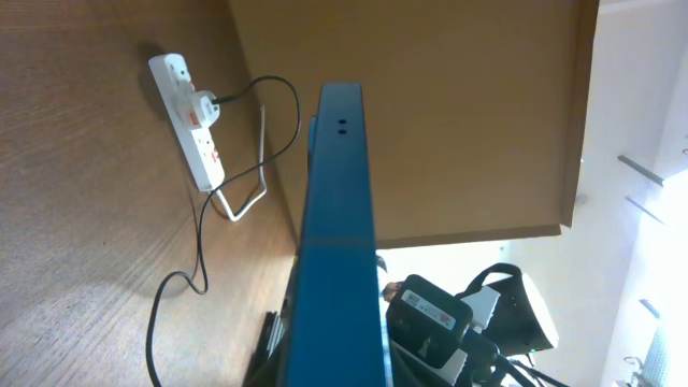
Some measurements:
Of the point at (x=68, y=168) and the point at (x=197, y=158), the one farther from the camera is the point at (x=197, y=158).
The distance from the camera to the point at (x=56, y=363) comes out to 11.5 inches.
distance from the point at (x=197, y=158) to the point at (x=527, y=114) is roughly 29.8 inches
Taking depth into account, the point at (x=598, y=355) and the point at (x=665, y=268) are 49.8 inches apart.
